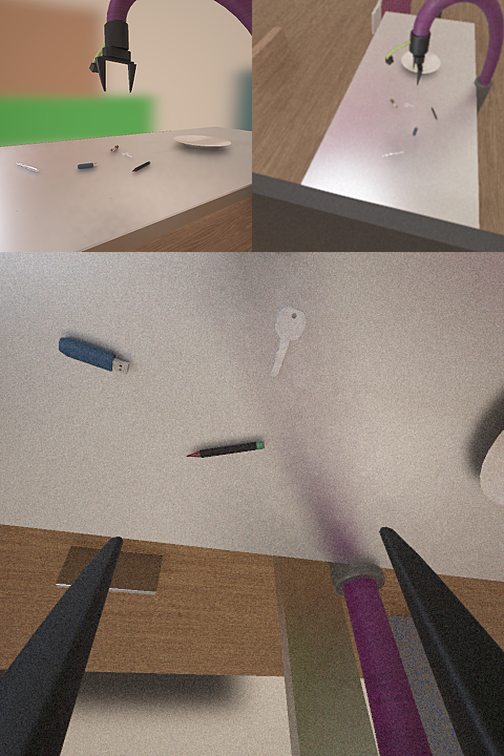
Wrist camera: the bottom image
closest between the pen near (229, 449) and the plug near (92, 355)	The plug
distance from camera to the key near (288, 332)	0.256 m
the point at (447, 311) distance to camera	0.252 m
